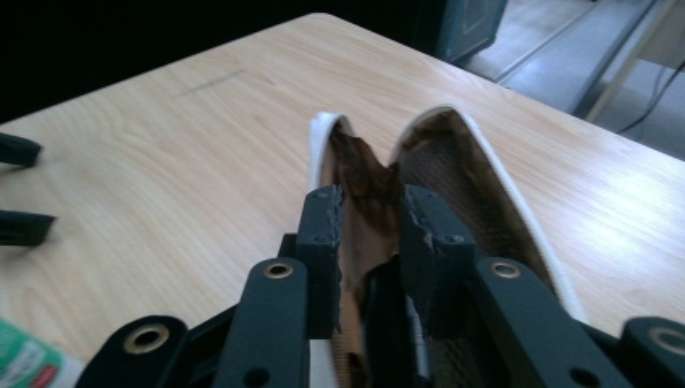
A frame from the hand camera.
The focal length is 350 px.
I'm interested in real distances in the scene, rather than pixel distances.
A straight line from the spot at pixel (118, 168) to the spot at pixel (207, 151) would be 7.6cm long.
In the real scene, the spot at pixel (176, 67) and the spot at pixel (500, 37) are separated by 206.9cm, point to point.
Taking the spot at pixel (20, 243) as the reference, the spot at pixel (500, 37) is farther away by 177.1cm.
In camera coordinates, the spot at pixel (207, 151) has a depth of 32.5cm.
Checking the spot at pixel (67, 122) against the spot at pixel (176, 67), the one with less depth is the spot at pixel (67, 122).
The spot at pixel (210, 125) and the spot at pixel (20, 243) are 17.6cm apart.
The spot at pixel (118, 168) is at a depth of 30.7cm.
